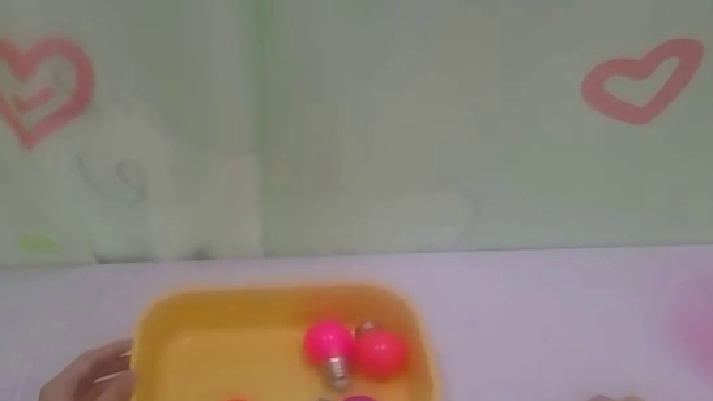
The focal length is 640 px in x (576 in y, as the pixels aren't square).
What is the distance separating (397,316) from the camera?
24.19 inches

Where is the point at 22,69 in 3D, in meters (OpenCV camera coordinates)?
(-0.283, -0.130, 0.519)

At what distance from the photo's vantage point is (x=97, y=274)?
2.165ft

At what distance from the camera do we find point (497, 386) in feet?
1.912

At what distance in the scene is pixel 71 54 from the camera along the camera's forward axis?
521mm

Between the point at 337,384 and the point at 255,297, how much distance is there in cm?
13.0

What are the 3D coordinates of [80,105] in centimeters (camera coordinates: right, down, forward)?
(-24.5, -9.9, 55.3)

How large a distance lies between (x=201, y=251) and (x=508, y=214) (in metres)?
0.311

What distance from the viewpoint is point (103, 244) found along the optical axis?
0.644 meters

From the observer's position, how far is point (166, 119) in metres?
0.564

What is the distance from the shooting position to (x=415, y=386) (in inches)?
21.84

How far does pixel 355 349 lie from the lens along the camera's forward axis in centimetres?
57.4

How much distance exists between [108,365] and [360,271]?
0.956 feet

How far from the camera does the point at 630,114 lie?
2.069 feet

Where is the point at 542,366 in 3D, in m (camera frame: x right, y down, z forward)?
(0.160, 0.165, 0.609)
